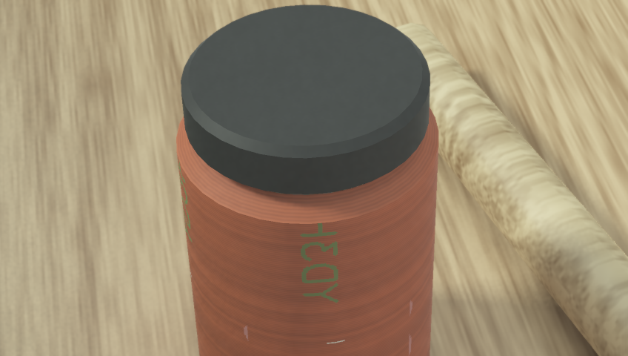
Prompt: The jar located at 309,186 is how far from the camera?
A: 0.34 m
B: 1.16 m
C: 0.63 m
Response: A

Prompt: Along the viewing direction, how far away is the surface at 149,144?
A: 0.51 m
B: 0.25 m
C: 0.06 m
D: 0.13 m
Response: A

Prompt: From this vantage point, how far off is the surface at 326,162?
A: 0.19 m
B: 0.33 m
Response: B

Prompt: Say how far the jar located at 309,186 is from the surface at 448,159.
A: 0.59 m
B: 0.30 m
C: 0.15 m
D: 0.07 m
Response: C

